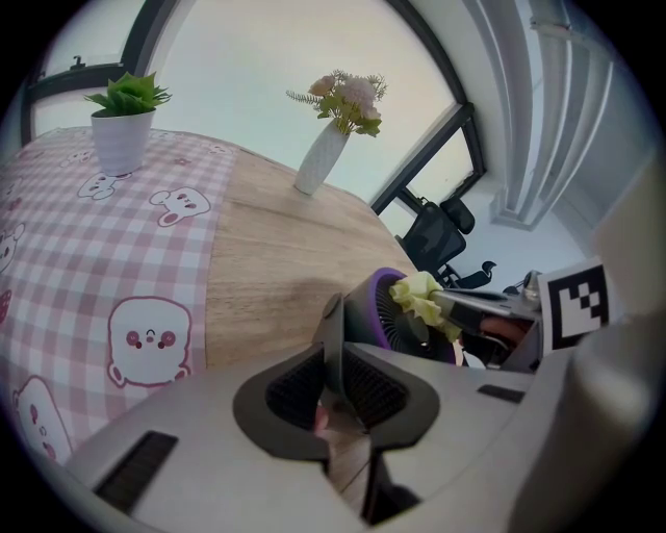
how far away is the point at x=264, y=305 from the camera in this shot
Measure in cm. Answer in a sentence. -> The point at x=264, y=305 appears at a camera distance of 16.0 centimetres.
Now determine: the point at x=467, y=270 or the point at x=399, y=184, which is farther from the camera? Answer in a sentence. -> Between the point at x=467, y=270 and the point at x=399, y=184, the more distant from the lens is the point at x=467, y=270.
Answer this for the image: the point at x=236, y=202 closer to the camera than the point at x=293, y=335? Return a boolean. -> False
Guess how far the point at x=409, y=200 is from the lens. Measure in cm. Answer in a sentence. -> The point at x=409, y=200 lies at roughly 128.4 centimetres from the camera.
what depth is the point at x=264, y=314 at
Measure in cm. Answer in a sentence. -> As far as I can tell, the point at x=264, y=314 is 15.4 centimetres from the camera.
How much distance lies between the point at x=293, y=335 and the point at x=467, y=270, point to point in cm? Answer in a sentence. -> distance from the point at x=293, y=335 to the point at x=467, y=270 is roughly 282.1 centimetres
